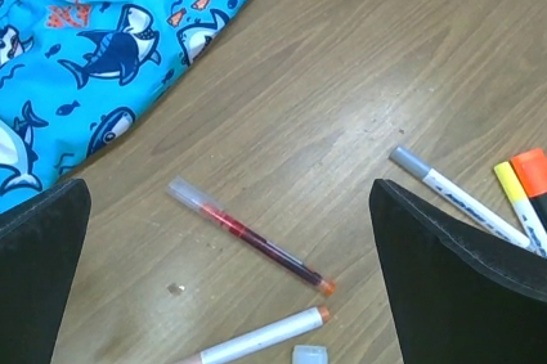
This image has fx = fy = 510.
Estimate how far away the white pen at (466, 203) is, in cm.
36.2
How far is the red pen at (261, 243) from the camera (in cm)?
36.9
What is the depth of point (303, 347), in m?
0.340
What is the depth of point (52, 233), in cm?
12.4
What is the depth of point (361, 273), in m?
0.367
